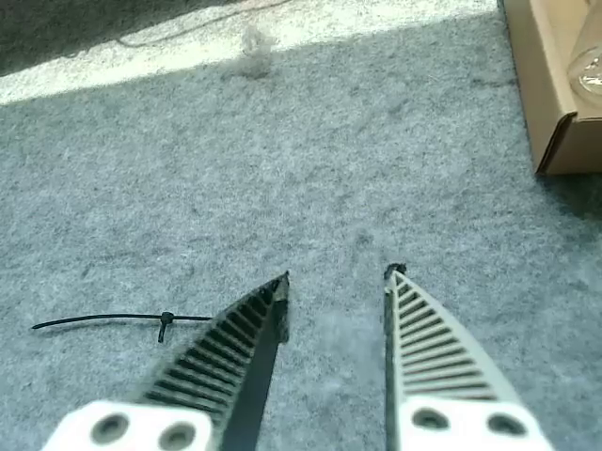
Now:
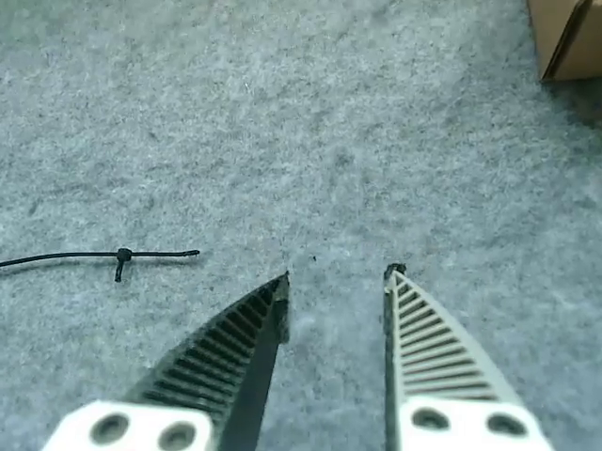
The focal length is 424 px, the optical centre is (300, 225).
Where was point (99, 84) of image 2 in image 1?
[148, 162]
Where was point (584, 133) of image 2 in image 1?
[575, 223]
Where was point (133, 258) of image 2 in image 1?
[174, 321]
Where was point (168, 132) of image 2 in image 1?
[208, 207]
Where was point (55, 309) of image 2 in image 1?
[102, 365]
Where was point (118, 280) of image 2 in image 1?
[160, 341]
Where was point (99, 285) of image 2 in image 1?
[142, 344]
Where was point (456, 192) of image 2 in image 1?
[464, 271]
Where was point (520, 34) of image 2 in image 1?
[517, 134]
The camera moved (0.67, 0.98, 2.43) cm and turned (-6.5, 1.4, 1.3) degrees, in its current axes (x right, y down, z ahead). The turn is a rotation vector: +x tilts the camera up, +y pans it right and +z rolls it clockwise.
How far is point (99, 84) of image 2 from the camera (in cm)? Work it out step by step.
In image 1: (148, 162)
Lens distortion: small
Without the rotation = (148, 162) rotated by (6.5, -1.4, -1.3) degrees = (130, 115)
Disparity in x = 130 - 99 = 31 px
Pixels from centre = 130 - 300 = -170 px
Depth = (focal length * move right - pixels from centre * move ahead) / disparity = (424 * 0.67 - (-170) * 2.43) / 31 = (284.08 - (-413.1)) / 31 = 697.18 / 31 = 22.5 cm
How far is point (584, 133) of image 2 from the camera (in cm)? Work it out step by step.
In image 1: (575, 223)
Lens distortion: small
Without the rotation = (575, 223) rotated by (6.5, -1.4, -1.3) degrees = (562, 169)
Disparity in y = 169 - 133 = 36 px
Pixels from centre = 169 - 225 = -56 px
Depth = (focal length * move down - pixels from centre * move ahead) / disparity = (424 * 0.98 - (-56) * 2.43) / 36 = (415.52 - (-136.08)) / 36 = 551.6 / 36 = 15.3 cm
